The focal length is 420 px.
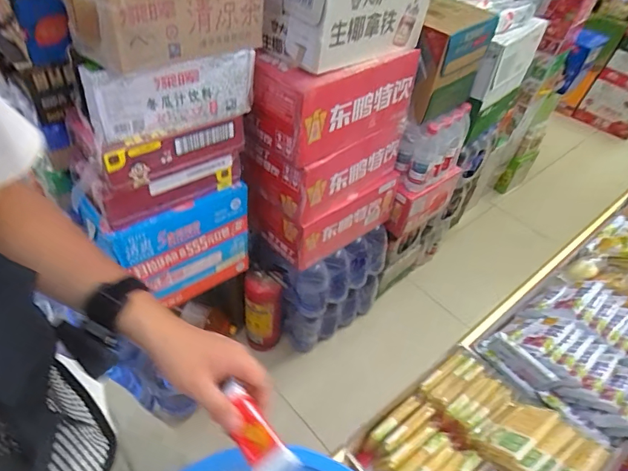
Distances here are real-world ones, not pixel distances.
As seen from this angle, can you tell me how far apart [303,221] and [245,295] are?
1.300ft

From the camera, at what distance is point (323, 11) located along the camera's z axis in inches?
33.48

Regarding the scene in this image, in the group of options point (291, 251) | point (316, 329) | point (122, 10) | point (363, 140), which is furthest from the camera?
point (316, 329)

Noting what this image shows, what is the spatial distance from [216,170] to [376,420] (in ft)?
2.070

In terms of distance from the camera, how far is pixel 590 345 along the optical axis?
0.767 m

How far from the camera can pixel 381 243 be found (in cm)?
148.7

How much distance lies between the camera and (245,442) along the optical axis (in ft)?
1.262

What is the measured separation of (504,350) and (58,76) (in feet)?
3.232

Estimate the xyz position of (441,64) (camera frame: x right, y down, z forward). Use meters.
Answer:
(0.304, -0.416, 1.081)

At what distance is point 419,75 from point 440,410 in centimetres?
85.0

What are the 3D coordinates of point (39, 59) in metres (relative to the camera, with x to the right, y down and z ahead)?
(-0.543, -0.346, 0.798)

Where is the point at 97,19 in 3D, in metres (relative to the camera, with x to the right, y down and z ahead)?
(-0.346, -0.343, 0.656)

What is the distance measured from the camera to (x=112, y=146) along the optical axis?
79.6 centimetres

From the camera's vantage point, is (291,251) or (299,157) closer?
(299,157)

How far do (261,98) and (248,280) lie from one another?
605mm

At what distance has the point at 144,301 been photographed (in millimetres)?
404

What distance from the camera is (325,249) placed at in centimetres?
128.3

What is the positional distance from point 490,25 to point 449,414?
0.984m

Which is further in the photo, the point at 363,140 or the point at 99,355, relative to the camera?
the point at 363,140

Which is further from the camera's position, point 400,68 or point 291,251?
point 291,251

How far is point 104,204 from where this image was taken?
32.59 inches

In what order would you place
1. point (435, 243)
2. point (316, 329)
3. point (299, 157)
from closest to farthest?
point (299, 157), point (316, 329), point (435, 243)

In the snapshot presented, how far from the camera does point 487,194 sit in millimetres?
2306
